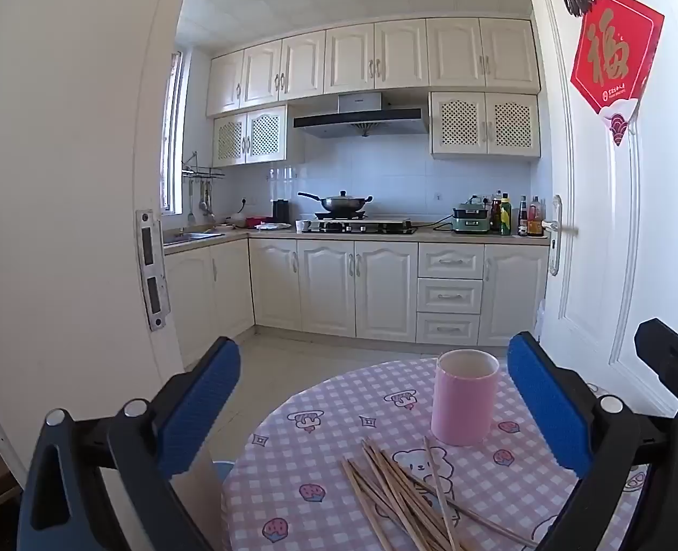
Operator: Is the open white door more distant from the camera than 200 millimetres? Answer yes or no. Write 'not visible' for anything that's not in the picture.
Robot: Yes
Operator: camera distance: pixel column 632, row 201 less than the pink cylindrical cup? Answer yes or no. Write 'not visible' for anything that's not in the picture.
Robot: No
Operator: Point to a pink checked cloth, then give the depth in millimeters. Write 'not visible' for anything that's not in the picture.
Robot: column 318, row 519, 272 millimetres
Operator: Give the pixel coordinates of the red paper sign. Write 'not visible' for anything that's not in the picture.
Robot: column 614, row 58
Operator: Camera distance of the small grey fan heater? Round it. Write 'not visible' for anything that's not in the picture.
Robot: not visible
